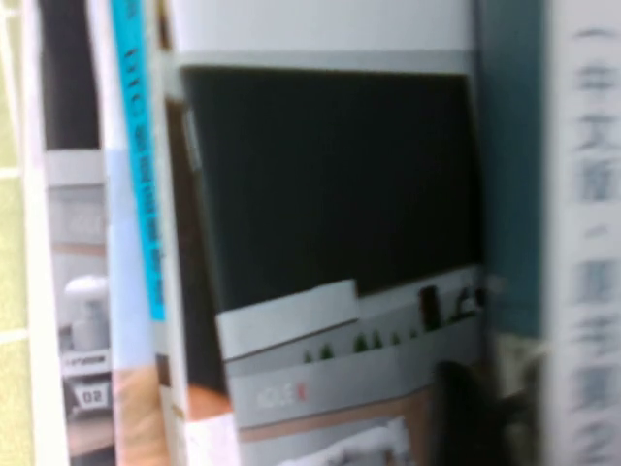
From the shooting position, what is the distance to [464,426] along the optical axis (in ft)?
0.285

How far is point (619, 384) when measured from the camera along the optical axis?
10.8cm

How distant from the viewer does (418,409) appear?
13.2cm

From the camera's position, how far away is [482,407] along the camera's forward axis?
93 millimetres

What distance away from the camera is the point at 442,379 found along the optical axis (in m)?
0.102

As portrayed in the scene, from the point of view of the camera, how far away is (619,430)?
0.112 meters
